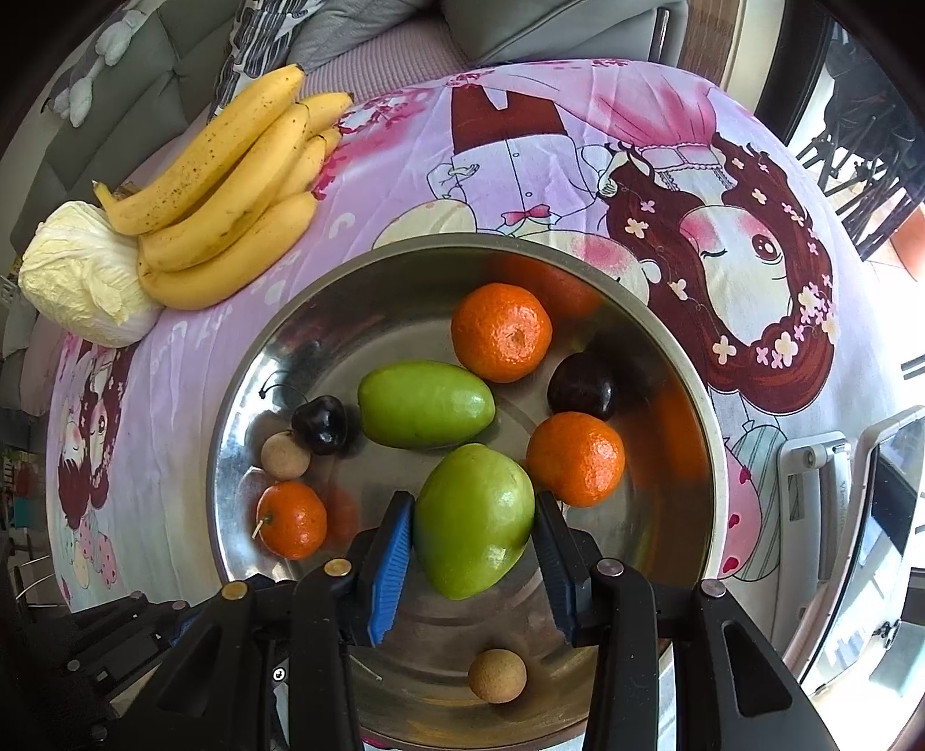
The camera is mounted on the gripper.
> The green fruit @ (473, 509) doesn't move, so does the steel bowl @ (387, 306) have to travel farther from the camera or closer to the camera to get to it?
closer
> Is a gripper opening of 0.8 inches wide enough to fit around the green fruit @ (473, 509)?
no
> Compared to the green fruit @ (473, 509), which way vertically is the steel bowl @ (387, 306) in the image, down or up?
up
